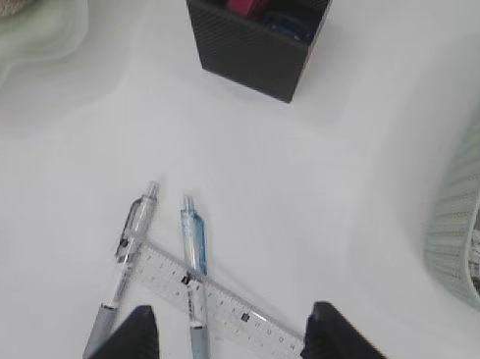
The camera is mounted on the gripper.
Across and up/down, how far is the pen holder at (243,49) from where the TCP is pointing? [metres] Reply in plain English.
Adjust 0.013 m right and 0.045 m up.

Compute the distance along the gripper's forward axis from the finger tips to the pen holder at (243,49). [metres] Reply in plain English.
0.198 m or so.

